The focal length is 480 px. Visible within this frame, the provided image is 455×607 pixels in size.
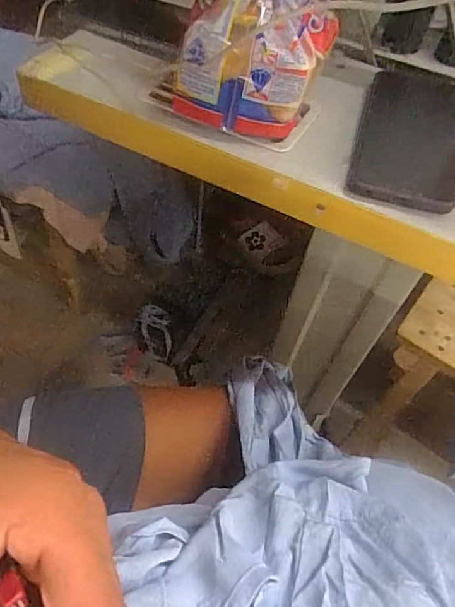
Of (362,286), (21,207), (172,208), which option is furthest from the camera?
(172,208)

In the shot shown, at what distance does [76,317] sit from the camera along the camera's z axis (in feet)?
3.907

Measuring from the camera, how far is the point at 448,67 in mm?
489

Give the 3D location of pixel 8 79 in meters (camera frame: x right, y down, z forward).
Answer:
(-0.351, -0.359, 0.752)

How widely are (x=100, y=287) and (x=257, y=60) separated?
0.891 metres

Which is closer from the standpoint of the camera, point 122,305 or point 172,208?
point 172,208

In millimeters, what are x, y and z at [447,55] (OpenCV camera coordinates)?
(210, -239, 479)

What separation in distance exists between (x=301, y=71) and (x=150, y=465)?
0.367 metres

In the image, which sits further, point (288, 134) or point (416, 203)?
point (288, 134)

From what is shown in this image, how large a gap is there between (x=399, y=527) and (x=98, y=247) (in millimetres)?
722

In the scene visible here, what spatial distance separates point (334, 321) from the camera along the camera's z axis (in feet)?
2.024

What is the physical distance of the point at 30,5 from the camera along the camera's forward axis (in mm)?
897

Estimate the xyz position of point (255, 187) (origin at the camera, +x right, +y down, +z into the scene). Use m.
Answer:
(0.022, -0.094, 0.393)

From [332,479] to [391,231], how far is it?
0.201 meters

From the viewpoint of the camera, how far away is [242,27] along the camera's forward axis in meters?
0.349

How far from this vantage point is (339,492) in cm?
38.6

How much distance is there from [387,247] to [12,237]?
0.673 meters

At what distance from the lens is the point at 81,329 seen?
1192mm

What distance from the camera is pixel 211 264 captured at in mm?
1176

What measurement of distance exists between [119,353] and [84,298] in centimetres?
17.1

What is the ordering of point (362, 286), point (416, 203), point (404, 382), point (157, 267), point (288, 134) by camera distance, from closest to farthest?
point (416, 203) → point (288, 134) → point (362, 286) → point (404, 382) → point (157, 267)

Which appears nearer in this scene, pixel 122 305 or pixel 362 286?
pixel 362 286

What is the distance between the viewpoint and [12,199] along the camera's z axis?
29.72 inches
